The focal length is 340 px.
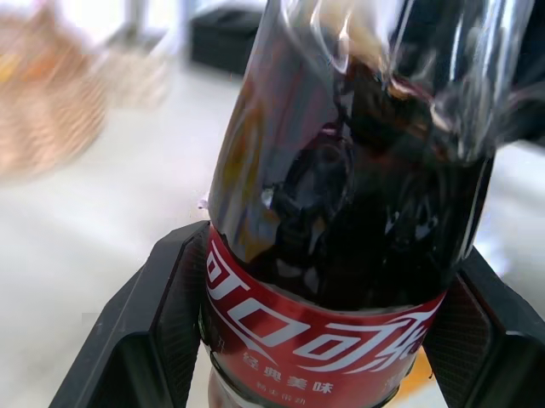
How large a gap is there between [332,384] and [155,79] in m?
0.491

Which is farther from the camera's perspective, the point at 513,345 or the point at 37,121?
the point at 37,121

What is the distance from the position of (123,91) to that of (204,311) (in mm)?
483

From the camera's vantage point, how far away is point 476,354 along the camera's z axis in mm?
61

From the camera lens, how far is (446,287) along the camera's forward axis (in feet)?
0.212

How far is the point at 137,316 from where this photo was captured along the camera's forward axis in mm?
59

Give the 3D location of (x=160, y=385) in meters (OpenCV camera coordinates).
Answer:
(-0.020, 0.033, 0.061)

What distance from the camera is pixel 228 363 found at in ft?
0.226

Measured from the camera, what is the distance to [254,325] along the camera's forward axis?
61 millimetres

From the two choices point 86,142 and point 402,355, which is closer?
point 402,355

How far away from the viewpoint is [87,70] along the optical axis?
0.362m

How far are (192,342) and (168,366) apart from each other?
0.013m

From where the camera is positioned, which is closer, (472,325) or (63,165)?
(472,325)

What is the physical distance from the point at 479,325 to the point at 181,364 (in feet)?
0.187

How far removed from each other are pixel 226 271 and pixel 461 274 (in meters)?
0.048

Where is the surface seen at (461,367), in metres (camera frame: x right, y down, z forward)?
(0.037, 0.031, 0.064)

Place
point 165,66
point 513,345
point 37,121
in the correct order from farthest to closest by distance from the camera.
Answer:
point 165,66, point 37,121, point 513,345

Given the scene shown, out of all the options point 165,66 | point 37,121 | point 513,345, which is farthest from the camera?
point 165,66

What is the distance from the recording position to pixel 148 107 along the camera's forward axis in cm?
48.4

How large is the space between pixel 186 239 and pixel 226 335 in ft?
0.079

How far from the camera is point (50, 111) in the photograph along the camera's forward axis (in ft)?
1.085

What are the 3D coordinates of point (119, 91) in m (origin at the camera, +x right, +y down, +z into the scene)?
(-0.214, -0.164, 0.475)

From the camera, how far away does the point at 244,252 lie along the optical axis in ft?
0.198
